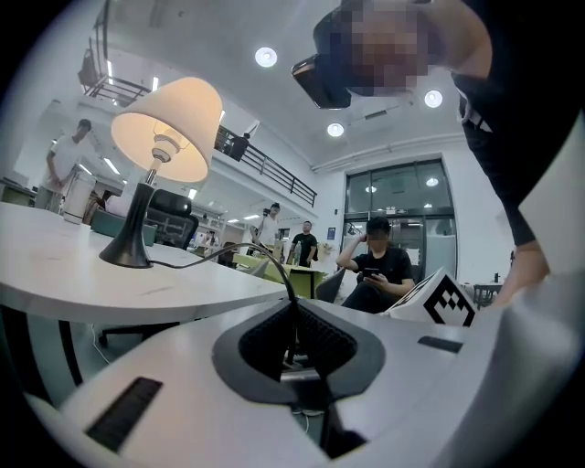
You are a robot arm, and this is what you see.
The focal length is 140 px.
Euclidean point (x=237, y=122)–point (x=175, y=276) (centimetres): 561
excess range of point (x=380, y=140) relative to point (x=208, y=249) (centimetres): 84
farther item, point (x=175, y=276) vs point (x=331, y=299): point (x=331, y=299)
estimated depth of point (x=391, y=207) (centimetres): 375
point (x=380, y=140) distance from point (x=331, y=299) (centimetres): 547
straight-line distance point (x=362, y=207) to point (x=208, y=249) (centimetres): 482
